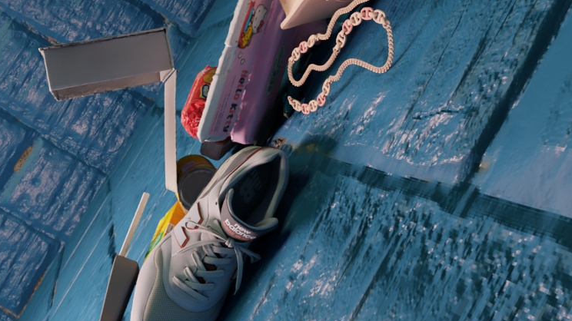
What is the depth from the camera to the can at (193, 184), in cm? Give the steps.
Edges: (189, 154), (189, 209)
Physical span parallel to the image plane ≈ 7.6 cm
Apparent span = 209 - 154 = 55 px
Focal length ≈ 710 px
Distance = focal length × physical span / apparent span = 710 × 7.6 / 55 = 98.1 cm
